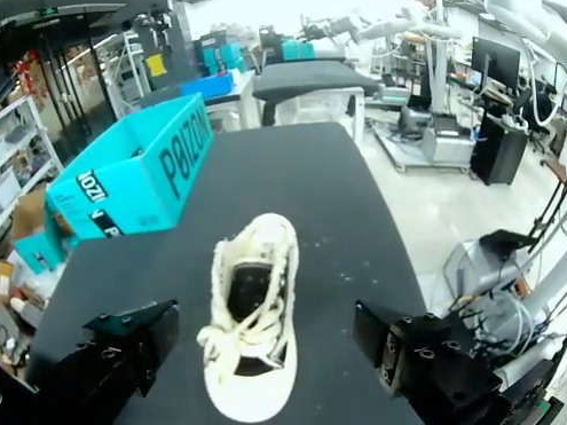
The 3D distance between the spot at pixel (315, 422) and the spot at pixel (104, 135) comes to 77.7 centimetres.
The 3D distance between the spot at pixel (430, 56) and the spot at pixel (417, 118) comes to 67.7 centimetres.
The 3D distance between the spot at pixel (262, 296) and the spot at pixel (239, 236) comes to 8.7 centimetres.
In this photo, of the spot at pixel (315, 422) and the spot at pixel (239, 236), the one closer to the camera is the spot at pixel (315, 422).
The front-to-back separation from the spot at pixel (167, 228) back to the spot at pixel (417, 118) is 148.4 centimetres.
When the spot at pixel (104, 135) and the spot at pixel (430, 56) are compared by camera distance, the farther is the spot at pixel (430, 56).
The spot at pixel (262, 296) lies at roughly 23.3 centimetres from the camera.
